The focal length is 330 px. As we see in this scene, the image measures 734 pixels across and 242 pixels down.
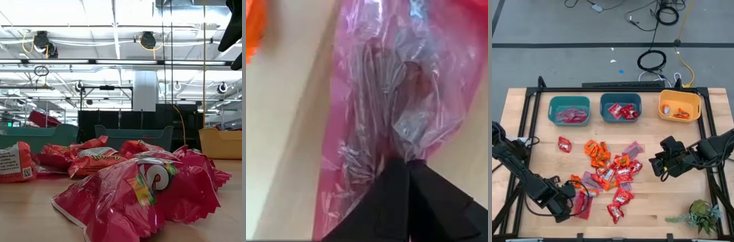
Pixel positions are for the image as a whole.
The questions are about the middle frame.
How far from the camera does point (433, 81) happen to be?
11.4 cm

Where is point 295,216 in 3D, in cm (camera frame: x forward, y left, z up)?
(13.2, 2.8, -3.8)

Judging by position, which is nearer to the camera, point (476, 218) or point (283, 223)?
point (476, 218)

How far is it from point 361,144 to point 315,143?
0.063ft

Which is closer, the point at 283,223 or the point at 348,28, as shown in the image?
the point at 348,28

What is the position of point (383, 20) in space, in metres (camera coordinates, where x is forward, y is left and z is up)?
(0.109, -0.005, 0.033)

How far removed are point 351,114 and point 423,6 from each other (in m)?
0.04

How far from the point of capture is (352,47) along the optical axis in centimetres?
11.1

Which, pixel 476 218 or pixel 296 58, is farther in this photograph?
pixel 296 58

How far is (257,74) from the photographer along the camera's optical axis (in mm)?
117

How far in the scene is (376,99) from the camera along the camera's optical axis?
0.11 metres

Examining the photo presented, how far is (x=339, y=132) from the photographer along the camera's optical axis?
0.390 ft

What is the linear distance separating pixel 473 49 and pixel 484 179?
5.3 centimetres

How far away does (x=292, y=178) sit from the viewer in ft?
0.42

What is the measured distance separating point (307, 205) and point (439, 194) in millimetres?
69

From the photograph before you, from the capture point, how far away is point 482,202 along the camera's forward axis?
137 millimetres

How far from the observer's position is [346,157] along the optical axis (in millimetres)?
119
